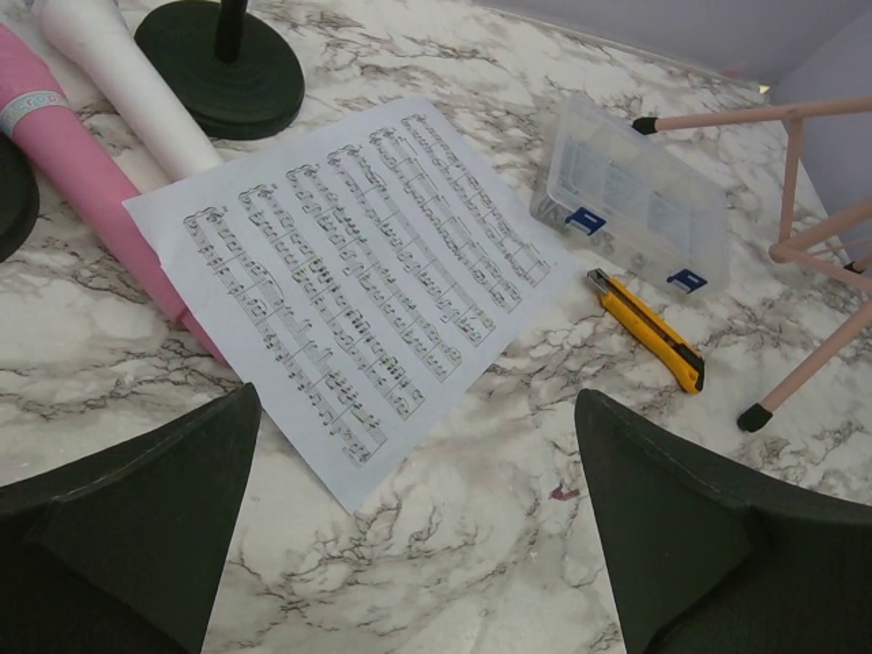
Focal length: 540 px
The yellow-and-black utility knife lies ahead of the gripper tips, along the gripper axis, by 22.4 centimeters.
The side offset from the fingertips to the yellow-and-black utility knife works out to 18.4 centimeters to the right.
